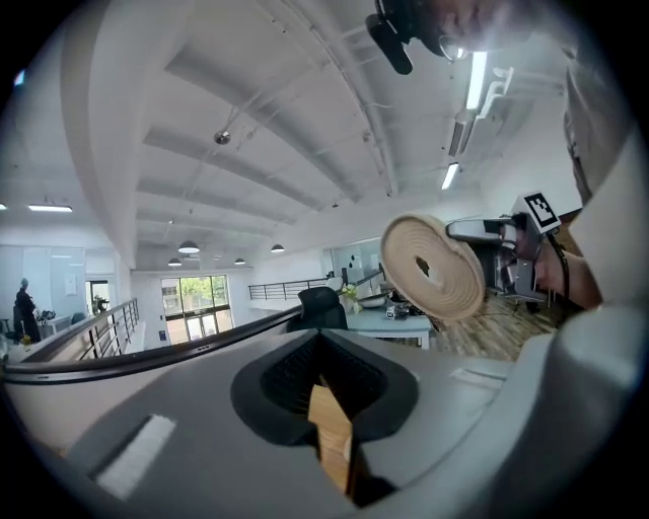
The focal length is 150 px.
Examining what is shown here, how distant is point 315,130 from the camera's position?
7.576 ft

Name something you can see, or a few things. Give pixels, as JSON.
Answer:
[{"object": "railing", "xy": [111, 325]}, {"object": "white ribbed ceiling", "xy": [254, 110]}]

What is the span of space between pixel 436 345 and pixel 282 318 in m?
2.233

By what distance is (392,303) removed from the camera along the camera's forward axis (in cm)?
139.3

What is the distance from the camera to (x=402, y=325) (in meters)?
1.051

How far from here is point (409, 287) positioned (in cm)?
28.8

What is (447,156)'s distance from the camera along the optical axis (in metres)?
2.684

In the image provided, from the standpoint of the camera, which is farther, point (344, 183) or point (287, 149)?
point (344, 183)

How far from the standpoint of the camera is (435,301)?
9.74 inches

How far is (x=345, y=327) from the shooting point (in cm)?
108.4

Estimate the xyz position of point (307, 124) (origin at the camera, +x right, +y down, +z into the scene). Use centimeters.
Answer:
(-23.9, -232.3, 215.1)

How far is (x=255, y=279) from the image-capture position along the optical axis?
7394 millimetres

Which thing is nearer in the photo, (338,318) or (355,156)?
(338,318)

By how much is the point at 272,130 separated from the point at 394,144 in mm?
2442

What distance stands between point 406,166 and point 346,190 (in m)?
1.848

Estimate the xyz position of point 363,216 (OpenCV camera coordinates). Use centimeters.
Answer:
(148.6, -147.8, 522.7)

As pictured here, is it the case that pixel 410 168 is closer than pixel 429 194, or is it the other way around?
pixel 410 168

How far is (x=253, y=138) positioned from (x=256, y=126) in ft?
1.496
